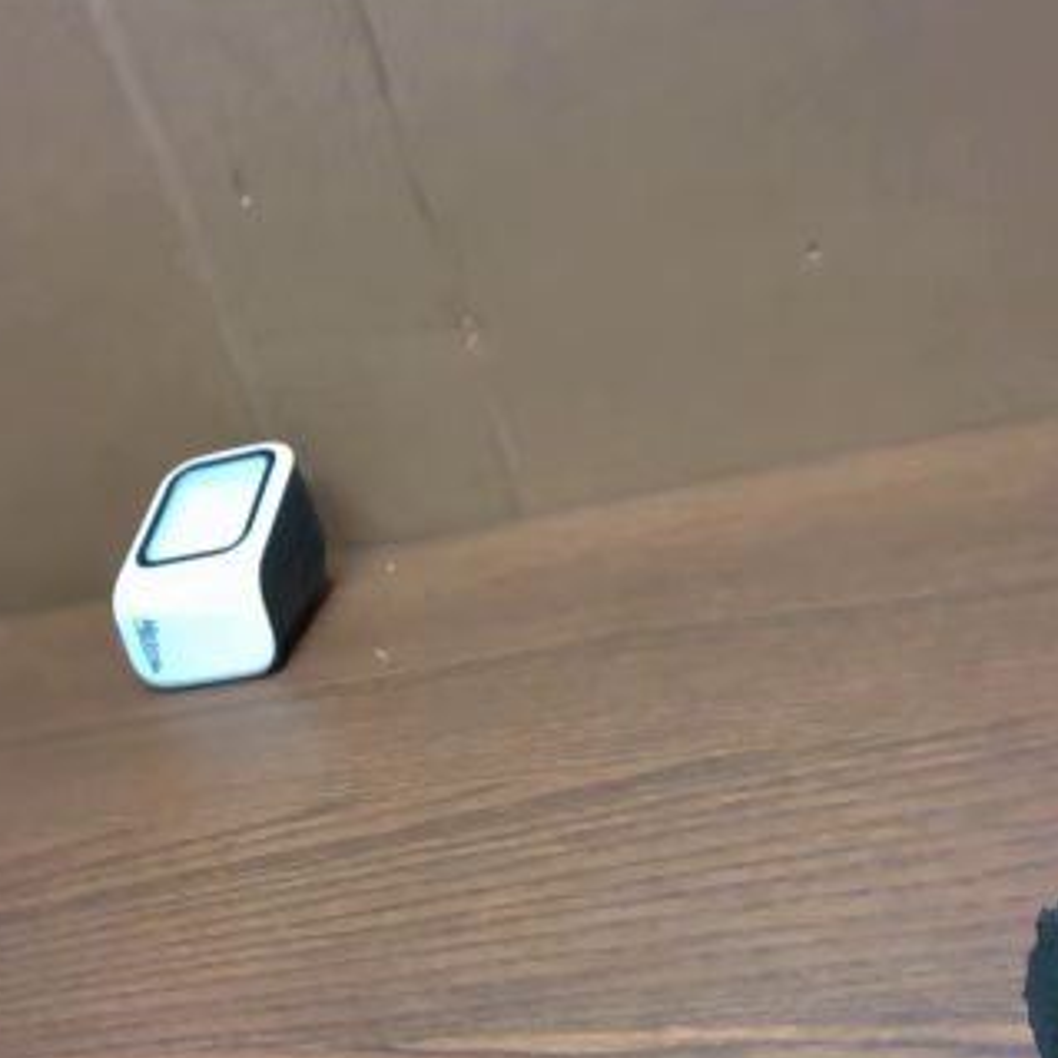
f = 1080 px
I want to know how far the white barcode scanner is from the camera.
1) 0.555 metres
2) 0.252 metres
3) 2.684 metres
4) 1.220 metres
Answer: 1)
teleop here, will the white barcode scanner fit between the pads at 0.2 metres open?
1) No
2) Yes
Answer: 2)
